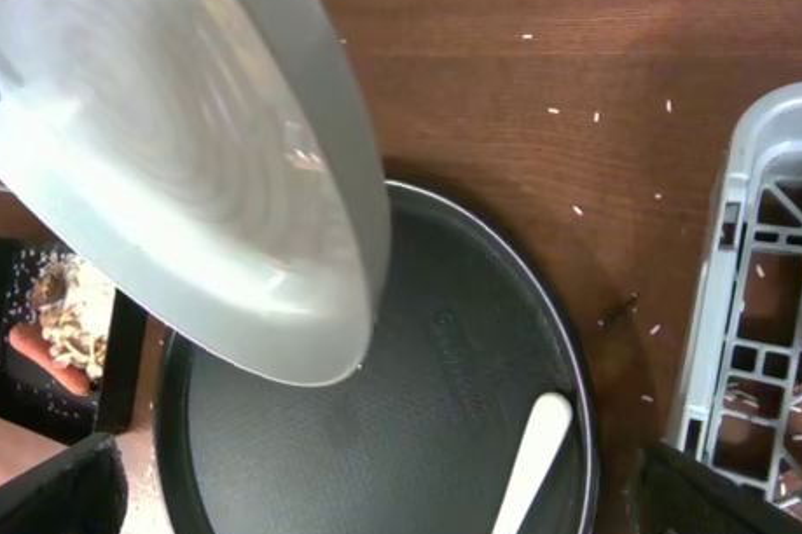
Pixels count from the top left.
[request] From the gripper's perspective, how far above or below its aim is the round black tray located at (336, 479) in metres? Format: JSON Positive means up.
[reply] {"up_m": -0.24}
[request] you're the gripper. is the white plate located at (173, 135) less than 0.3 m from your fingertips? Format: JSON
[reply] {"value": true}
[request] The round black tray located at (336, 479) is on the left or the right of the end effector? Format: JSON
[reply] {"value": "left"}
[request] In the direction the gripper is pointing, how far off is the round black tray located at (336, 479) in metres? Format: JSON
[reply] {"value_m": 0.23}
